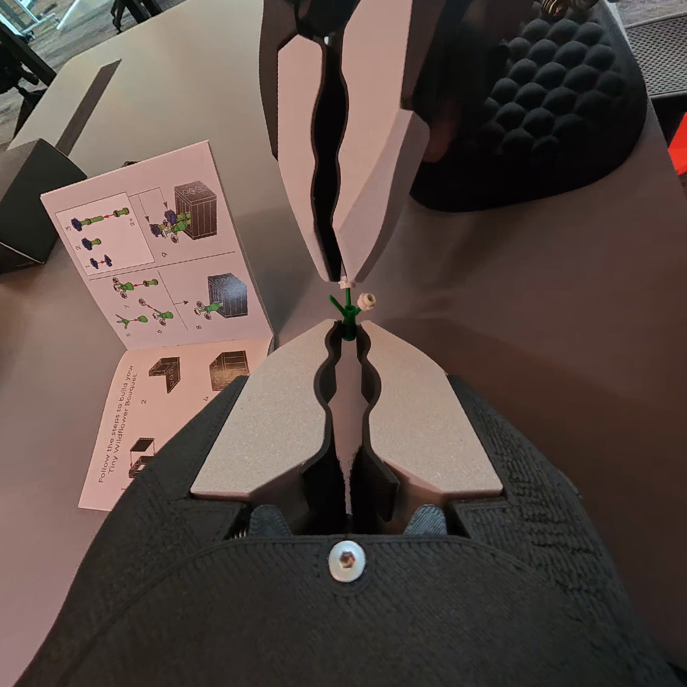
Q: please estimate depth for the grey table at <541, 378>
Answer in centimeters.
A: 13.3 centimeters
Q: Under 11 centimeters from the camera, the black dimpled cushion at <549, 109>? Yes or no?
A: No
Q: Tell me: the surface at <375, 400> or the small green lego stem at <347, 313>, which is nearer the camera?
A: The surface at <375, 400>
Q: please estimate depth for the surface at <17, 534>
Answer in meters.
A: 0.199 meters
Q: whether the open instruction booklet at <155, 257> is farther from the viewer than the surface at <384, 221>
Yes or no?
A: Yes
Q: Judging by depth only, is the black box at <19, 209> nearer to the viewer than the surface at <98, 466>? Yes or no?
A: No
